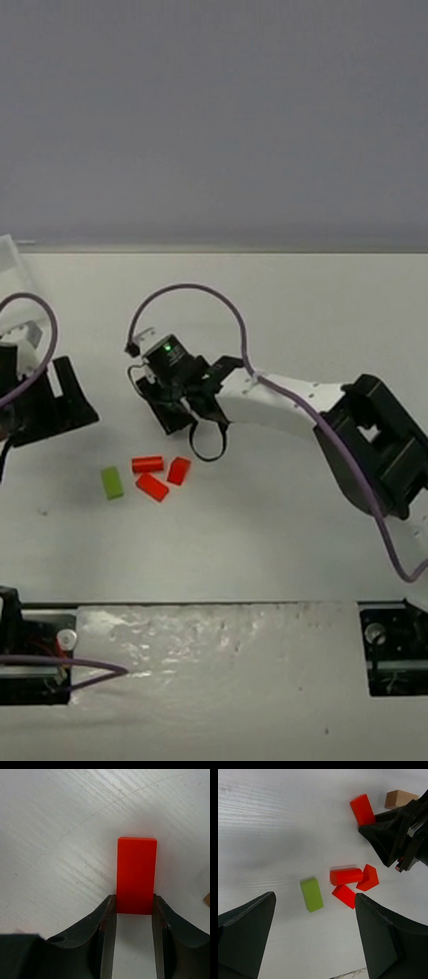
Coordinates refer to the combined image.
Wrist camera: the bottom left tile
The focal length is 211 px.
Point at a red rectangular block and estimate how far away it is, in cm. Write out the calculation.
Pixel: (136, 874)
Edge pixels: (134, 914), (137, 837)
Size in the image = √((137 − 134)² + (914 − 837)²) = 77 px
Physical size ≈ 5.1 cm
Distance from the camera = focal length × physical size ÷ size in the image = 211 × 5.1 ÷ 77 = 14.0 cm
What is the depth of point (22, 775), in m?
0.135
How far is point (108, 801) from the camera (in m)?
0.138
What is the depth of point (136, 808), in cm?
13.8
